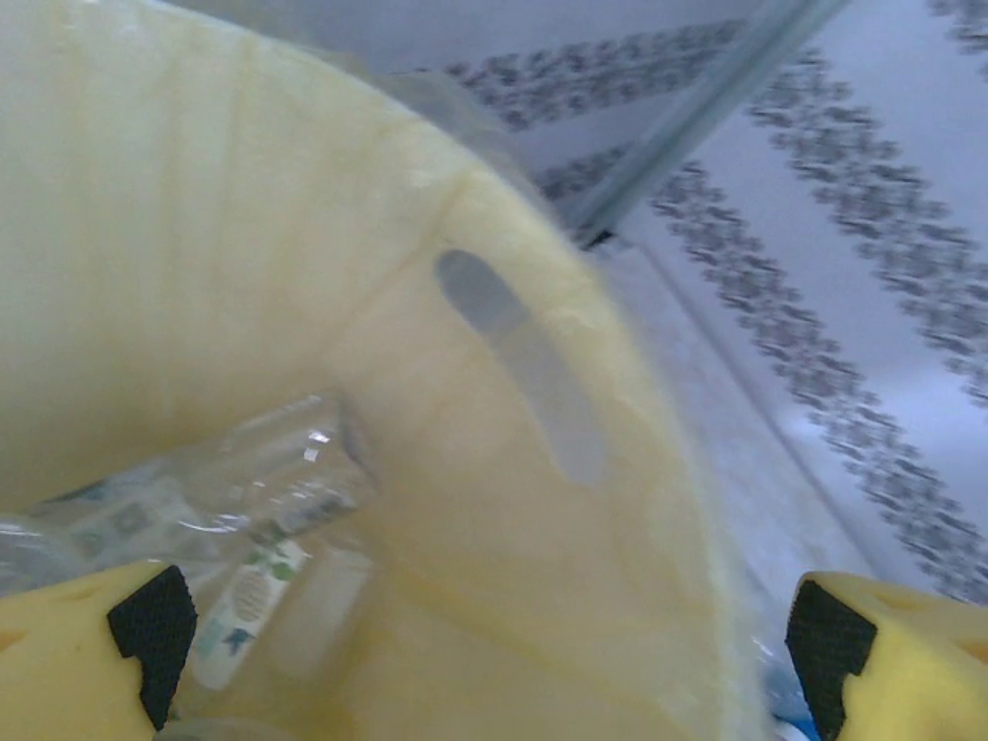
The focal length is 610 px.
Question: For this frame, decide whether the end effector is aligned with the slot handle located at (517,363) to within 2 inches.
Answer: yes

Question: gripper pushed 7 inches where it points... still short of the slot handle located at (517,363)?
Answer: no

